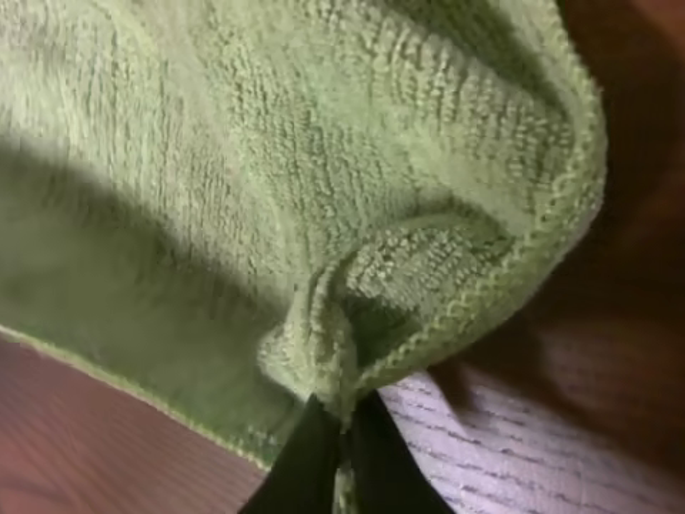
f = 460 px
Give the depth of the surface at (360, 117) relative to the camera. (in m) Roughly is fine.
0.11 m

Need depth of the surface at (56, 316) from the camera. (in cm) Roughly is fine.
16 cm

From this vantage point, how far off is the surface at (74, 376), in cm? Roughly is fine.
21 cm

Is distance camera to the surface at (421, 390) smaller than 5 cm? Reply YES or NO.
NO

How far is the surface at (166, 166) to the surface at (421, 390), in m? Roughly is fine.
0.11 m

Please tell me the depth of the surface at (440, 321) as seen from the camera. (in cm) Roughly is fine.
9 cm

